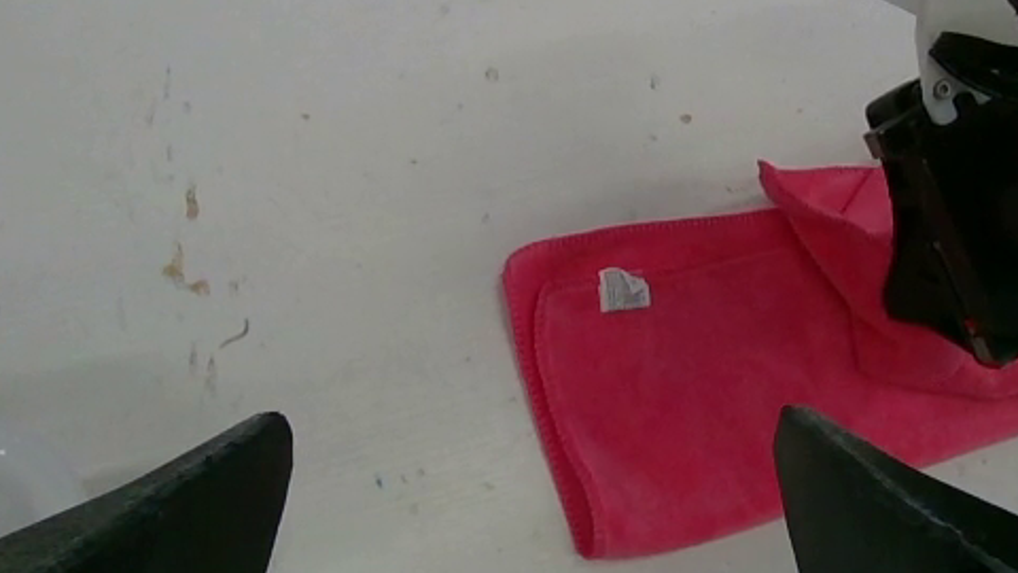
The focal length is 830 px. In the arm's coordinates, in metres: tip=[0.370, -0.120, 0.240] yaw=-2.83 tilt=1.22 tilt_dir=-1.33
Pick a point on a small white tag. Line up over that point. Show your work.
Small white tag: pixel (624, 291)
Where the gripper would land: (452, 525)
Error right in the image ≈ 0.079 m
Error up in the image ≈ 0.111 m
Image right, in the arm's axes = (cos(yaw), sin(yaw)) = (cos(-2.83), sin(-2.83)) = (-0.952, -0.307)
Image up, in the arm's axes = (-sin(yaw), cos(yaw)) = (0.307, -0.952)
Move = error right × image right + error up × image up = 0.079 × (-0.952, -0.307) + 0.111 × (0.307, -0.952) = (-0.041, -0.130) m
Target = tip + move = (0.370, -0.120) + (-0.041, -0.130) = (0.329, -0.250) m
Length of the move = √((-0.041)² + (-0.130)²) = 0.136 m
Lined up before the move (within 0.02 m)? 0.136 ≥ 0.02, so no
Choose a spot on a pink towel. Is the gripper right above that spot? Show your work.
Pink towel: pixel (662, 366)
Where the gripper would land: (452, 525)
Error right in the image ≈ 0.096 m
Error up in the image ≈ 0.074 m
Image right, in the arm's axes = (cos(yaw), sin(yaw)) = (cos(-2.83), sin(-2.83)) = (-0.952, -0.307)
Image up, in the arm's axes = (-sin(yaw), cos(yaw)) = (0.307, -0.952)
Move = error right × image right + error up × image up = 0.096 × (-0.952, -0.307) + 0.074 × (0.307, -0.952) = (-0.069, -0.100) m
Target = tip + move = (0.370, -0.120) + (-0.069, -0.100) = (0.301, -0.220) m
Length of the move = √((-0.069)² + (-0.100)²) = 0.121 m
Lined up (within 0.02 m)? 0.121 ≥ 0.02, so no
